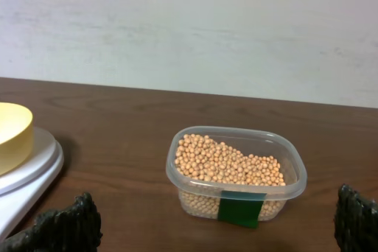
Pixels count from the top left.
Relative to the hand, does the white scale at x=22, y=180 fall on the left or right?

left

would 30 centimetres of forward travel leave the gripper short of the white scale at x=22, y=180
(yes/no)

no

